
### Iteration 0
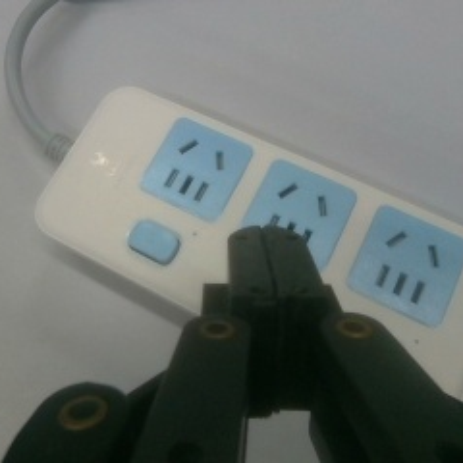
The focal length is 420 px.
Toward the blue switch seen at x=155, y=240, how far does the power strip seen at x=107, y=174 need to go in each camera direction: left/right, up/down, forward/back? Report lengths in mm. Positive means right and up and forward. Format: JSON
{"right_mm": 20, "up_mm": -25, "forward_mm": -10}

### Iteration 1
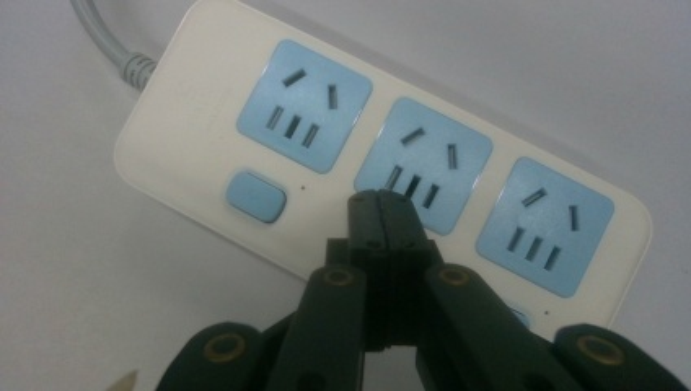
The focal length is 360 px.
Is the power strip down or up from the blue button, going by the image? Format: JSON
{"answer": "up"}

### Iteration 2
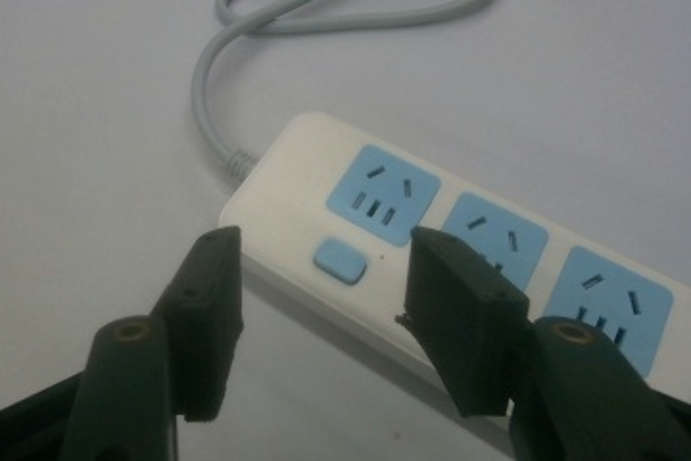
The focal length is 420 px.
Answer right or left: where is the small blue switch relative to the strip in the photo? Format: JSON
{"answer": "left"}
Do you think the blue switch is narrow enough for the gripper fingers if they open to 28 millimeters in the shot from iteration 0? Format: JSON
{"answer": true}
